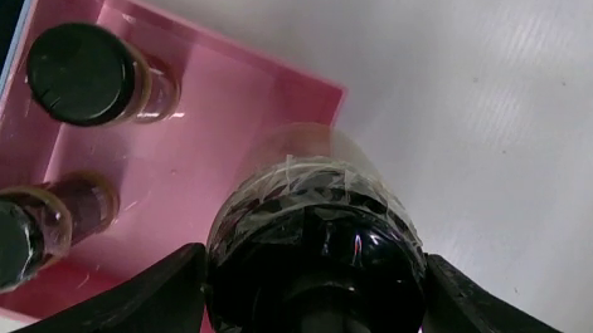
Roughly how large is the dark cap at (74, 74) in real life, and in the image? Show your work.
Actual size ≈ 4.0 cm
Edges: (28, 74), (134, 74)
Size in the image = 134 − 28 = 106 px
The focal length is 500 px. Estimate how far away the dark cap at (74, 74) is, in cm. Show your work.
Distance from the camera = focal length × actual size ÷ size in the image = 500 × 4.0 ÷ 106 = 18.9 cm
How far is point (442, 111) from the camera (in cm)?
32.4
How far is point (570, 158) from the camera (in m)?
0.34
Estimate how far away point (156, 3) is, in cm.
29.3
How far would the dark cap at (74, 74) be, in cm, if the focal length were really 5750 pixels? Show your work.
Distance from the camera = focal length × actual size ÷ size in the image = 5750 × 4.0 ÷ 106 = 217.0 cm
